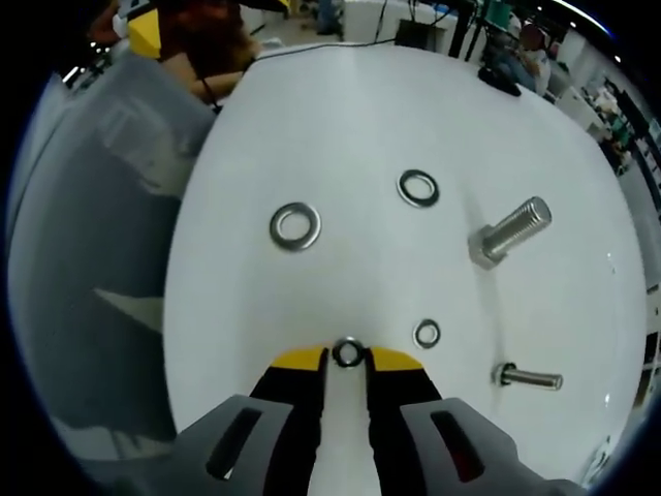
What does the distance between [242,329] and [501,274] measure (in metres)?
0.191

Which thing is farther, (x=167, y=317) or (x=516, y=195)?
(x=516, y=195)

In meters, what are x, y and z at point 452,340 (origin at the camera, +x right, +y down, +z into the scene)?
(0.076, 0.057, 0.122)

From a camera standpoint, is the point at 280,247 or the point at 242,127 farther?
the point at 242,127

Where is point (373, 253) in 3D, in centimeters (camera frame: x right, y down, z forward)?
(2.3, 0.0, 14.2)

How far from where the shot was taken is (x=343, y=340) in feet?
0.410

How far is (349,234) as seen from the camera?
14.7 centimetres

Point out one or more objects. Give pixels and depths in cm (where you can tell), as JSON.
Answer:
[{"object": "large bolt", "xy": [508, 234], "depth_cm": 10.4}, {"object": "thin small bolt", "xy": [529, 379]}]

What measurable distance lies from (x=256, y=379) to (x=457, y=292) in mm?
144

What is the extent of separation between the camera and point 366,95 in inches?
7.95

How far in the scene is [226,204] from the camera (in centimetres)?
15.7

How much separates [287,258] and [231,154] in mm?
122

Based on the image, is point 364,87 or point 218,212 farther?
point 364,87

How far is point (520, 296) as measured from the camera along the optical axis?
12.9 cm

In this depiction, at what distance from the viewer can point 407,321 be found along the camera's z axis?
12.8 centimetres

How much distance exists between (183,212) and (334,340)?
0.536ft

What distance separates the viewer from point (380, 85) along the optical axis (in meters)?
0.212

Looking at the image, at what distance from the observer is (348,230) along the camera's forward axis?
0.147 m
